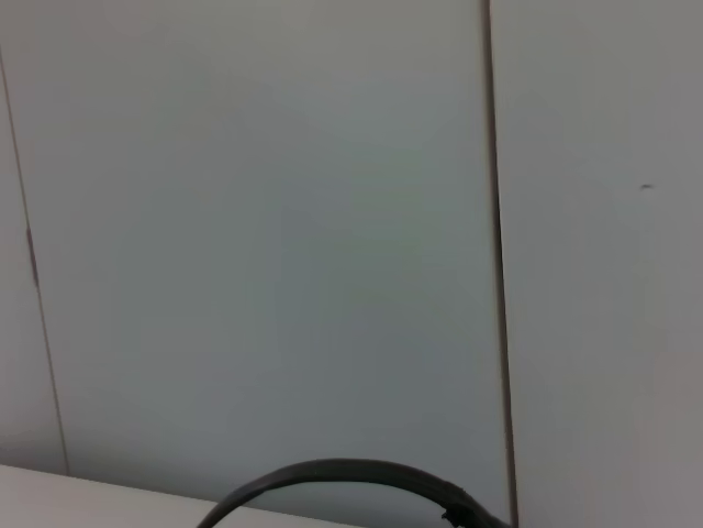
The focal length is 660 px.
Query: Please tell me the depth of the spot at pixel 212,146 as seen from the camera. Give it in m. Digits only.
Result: 0.463
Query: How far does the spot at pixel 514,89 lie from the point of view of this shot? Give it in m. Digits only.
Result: 0.363
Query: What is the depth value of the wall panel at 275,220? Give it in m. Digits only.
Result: 0.453
